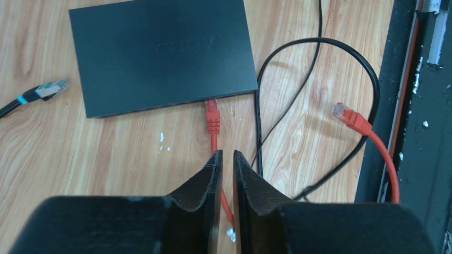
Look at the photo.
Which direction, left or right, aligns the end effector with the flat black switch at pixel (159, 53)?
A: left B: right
A: left
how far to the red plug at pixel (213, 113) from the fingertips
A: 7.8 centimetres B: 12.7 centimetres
A: 7.8 centimetres
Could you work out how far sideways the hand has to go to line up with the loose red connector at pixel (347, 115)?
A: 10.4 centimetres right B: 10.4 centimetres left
A: 10.4 centimetres right
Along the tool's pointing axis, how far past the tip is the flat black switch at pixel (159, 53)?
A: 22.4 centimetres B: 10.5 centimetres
B: 10.5 centimetres
